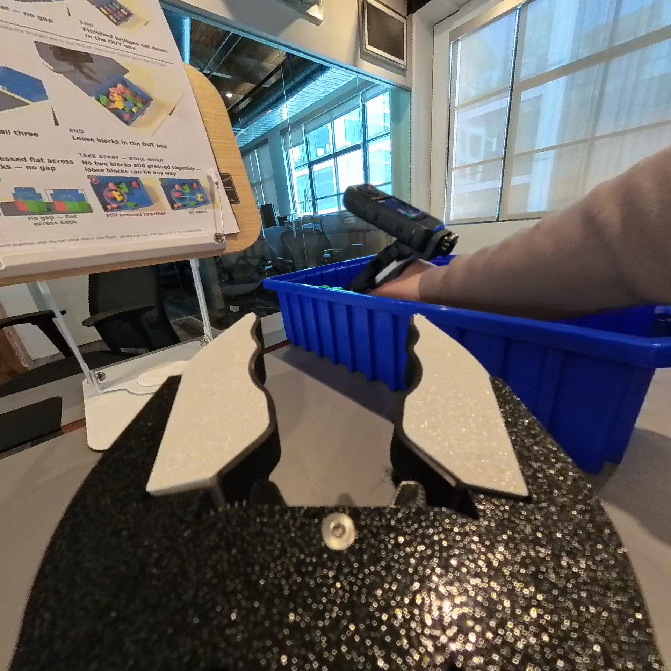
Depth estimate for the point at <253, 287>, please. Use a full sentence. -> The point at <253, 287> lies at roughly 9.2 feet from the camera.
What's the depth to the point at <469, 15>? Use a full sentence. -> The point at <469, 15> is at a depth of 10.2 feet.
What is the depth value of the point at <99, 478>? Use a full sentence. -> The camera sees the point at <99, 478> at a depth of 0.2 feet.
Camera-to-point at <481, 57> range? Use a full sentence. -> From the viewpoint of this photo, the point at <481, 57> is 10.6 feet away.
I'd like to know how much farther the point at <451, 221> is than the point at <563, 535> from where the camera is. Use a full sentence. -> The point at <451, 221> is farther from the camera than the point at <563, 535> by 12.9 feet.
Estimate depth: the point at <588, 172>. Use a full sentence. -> The range from the camera to the point at <588, 172> is 9.4 feet.
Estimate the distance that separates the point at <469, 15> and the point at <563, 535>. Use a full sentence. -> As the crow flies, the point at <469, 15> to the point at <563, 535> is 16.1 feet.
